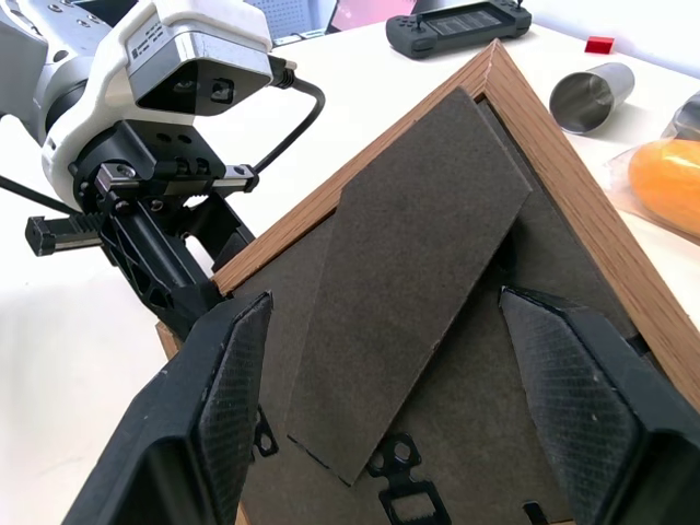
From the camera's point of view, is the fold-out stand located at (416, 272) more than 0.048m away? Yes or no? Answer: yes
From the camera's point of view, is pixel (630, 240) more than 0.04m away? Yes or no? Answer: yes
From the camera's point of view, is pixel (392, 299) more than 0.07m away? Yes or no? Answer: yes
From the camera's point of view, is pixel (91, 386) more than 0.1m away? Yes or no? Answer: yes
